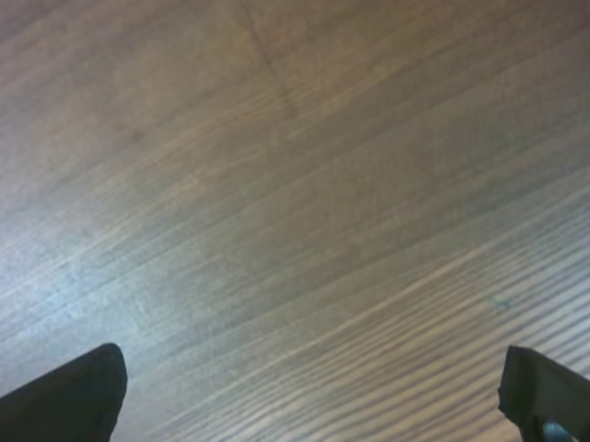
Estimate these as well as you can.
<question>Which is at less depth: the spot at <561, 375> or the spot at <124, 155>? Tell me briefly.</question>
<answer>The spot at <561, 375>, by the look of it.</answer>
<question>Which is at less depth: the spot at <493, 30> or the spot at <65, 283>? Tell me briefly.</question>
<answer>The spot at <493, 30>, by the look of it.</answer>
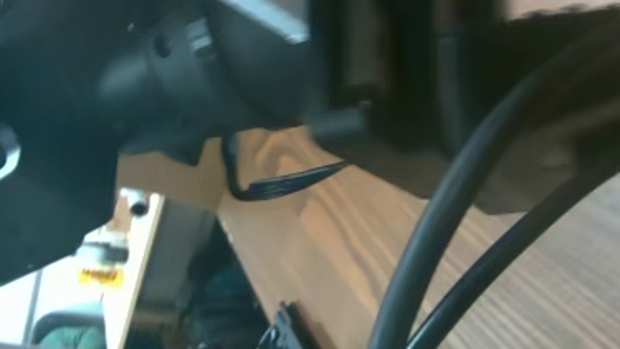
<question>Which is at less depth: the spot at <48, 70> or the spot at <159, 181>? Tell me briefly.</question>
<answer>The spot at <48, 70>, by the look of it.</answer>
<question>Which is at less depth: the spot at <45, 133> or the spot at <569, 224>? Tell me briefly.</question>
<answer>The spot at <45, 133>, by the look of it.</answer>
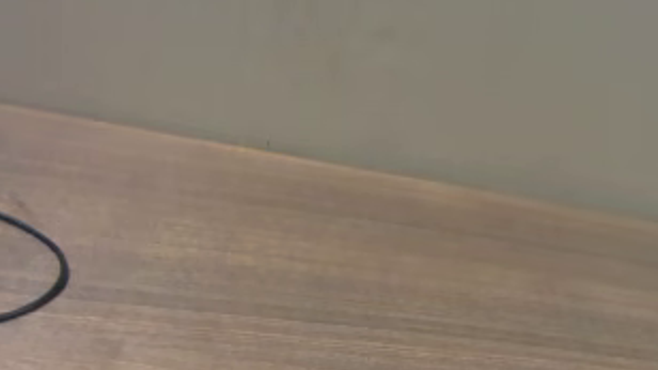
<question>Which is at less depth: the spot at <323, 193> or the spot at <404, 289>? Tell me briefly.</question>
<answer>The spot at <404, 289>, by the look of it.</answer>
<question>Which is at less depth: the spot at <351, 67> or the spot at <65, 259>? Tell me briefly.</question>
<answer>The spot at <65, 259>, by the look of it.</answer>
